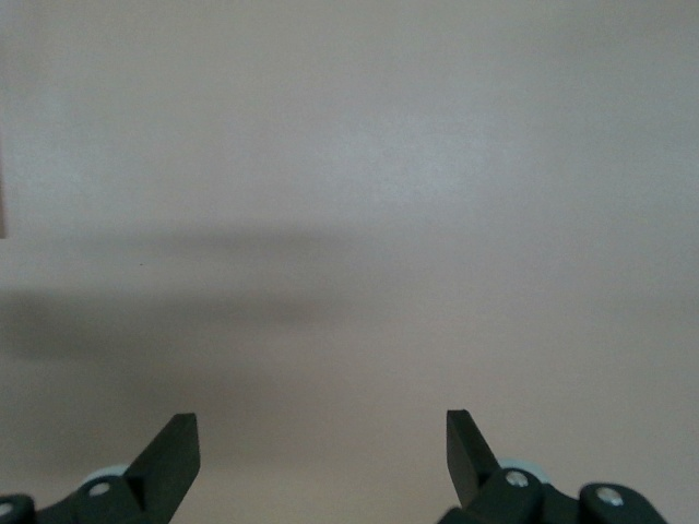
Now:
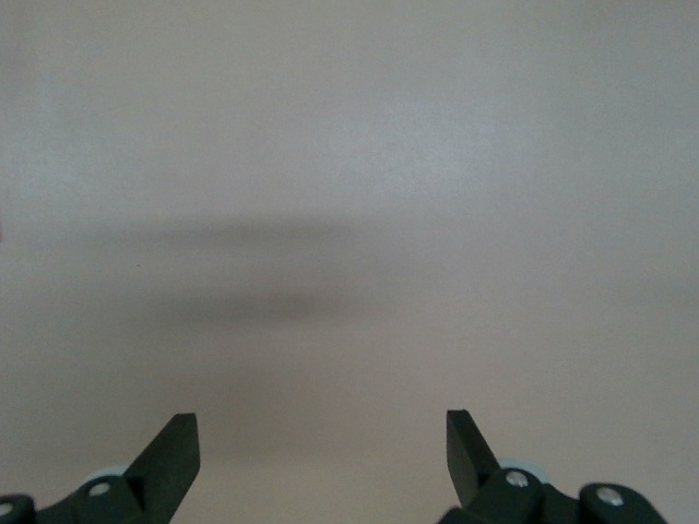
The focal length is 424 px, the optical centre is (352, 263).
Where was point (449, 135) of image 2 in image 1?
[443, 148]
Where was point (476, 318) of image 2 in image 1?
[465, 322]
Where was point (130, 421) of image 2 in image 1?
[127, 417]
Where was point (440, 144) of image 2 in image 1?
[434, 156]
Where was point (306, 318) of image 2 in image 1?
[302, 319]
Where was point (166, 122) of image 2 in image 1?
[173, 128]
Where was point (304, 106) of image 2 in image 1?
[306, 116]
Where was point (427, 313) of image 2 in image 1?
[418, 317]
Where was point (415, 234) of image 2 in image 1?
[409, 241]
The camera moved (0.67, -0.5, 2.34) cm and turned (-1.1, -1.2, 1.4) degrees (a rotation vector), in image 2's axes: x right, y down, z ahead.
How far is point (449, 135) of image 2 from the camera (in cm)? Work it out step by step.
Match in image 1: (443, 148)
Lens distortion: small
With the camera's turn undone = (443, 148) rotated by (1.1, 1.2, -1.4) degrees = (450, 136)
Parallax in x = 450 - 449 = 1 px, too small to triangulate
Estimated depth ≈ 51.4 cm
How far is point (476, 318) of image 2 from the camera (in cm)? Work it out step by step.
Match in image 1: (465, 322)
Lens distortion: small
With the camera's turn undone = (465, 322) rotated by (1.1, 1.2, -1.4) degrees = (476, 311)
Parallax in y = 311 - 318 = -7 px, too small to triangulate
Estimated depth ≈ 55.6 cm
